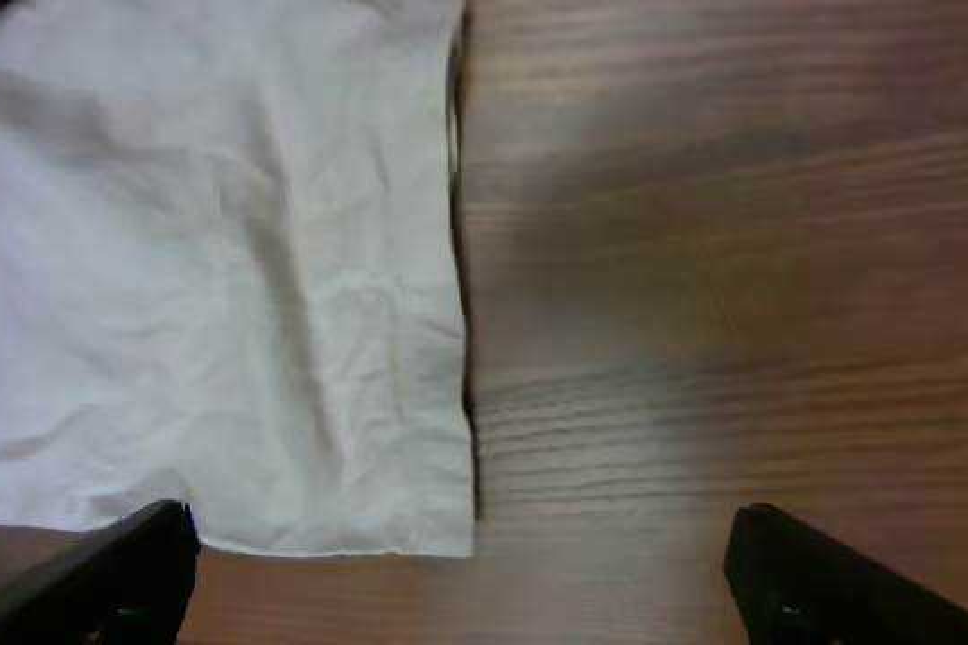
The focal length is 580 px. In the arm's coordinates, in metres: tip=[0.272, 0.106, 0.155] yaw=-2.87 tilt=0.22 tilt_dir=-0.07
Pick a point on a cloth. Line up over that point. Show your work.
Cloth: pixel (176, 305)
Where the gripper would land: (542, 270)
Error right in the image ~ -0.183 m
Error up in the image ~ -0.030 m
Image right, in the arm's axes = (cos(yaw), sin(yaw)) = (cos(-2.87), sin(-2.87)) = (-0.963, -0.268)
Image up, in the arm's axes = (-sin(yaw), cos(yaw)) = (0.268, -0.963)
Move = error right * image right + error up * image up = -0.183 * (-0.963, -0.268) + (-0.030) * (0.268, -0.963) = (0.168, 0.078) m
New position = tip + move = (0.272, 0.106) + (0.168, 0.078) = (0.440, 0.184) m
Length of the move = sqrt(0.168**2 + 0.078**2) = 0.185 m
Lined up already (within 0.02 m)? 0.185 >= 0.02, so no
